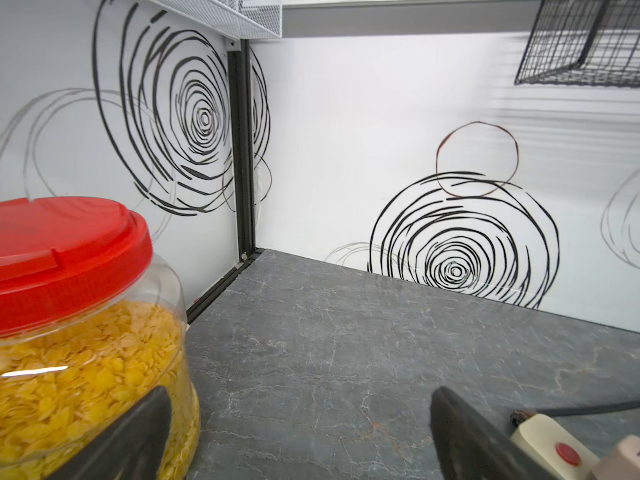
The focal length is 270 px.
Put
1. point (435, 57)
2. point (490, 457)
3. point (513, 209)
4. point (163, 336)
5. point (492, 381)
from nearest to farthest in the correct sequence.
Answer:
point (490, 457), point (163, 336), point (492, 381), point (435, 57), point (513, 209)

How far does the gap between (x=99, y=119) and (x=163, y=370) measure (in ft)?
0.87

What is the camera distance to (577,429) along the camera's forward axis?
0.30 meters

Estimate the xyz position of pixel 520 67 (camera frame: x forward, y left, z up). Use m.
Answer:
(0.409, -0.285, 0.231)

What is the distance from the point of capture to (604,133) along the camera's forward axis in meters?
0.42

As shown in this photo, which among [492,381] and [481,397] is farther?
[492,381]

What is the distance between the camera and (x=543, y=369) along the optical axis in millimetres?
365

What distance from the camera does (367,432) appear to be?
0.27 metres

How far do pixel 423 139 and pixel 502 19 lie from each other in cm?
17.0

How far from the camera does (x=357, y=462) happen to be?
0.800ft

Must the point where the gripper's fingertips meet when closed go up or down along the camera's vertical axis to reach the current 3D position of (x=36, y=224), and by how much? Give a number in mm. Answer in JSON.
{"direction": "up", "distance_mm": 59}

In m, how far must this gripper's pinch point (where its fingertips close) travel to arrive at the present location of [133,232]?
0.14

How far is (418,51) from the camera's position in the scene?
43.5 cm

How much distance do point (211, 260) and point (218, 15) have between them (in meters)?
0.35

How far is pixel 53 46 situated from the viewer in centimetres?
22.9

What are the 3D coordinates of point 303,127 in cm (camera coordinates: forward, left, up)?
(52.3, 3.5, 20.5)

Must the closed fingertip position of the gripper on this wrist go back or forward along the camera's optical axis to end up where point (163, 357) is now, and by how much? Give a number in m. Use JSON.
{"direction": "forward", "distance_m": 0.087}

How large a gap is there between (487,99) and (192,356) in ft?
1.80

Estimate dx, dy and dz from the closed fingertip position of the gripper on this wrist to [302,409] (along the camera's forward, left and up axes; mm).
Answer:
(186, 13, -116)

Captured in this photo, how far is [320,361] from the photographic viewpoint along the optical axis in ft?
1.11

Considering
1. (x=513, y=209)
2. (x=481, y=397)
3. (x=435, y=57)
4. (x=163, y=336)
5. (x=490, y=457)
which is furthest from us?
(x=513, y=209)

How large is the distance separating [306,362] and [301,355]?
12 millimetres

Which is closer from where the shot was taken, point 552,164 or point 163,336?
point 163,336

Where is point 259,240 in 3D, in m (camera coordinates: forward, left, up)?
(0.628, 0.145, -0.002)

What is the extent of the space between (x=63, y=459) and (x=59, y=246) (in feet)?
0.35

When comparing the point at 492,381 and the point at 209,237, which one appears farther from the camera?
the point at 209,237

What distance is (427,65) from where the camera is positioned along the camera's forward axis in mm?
439
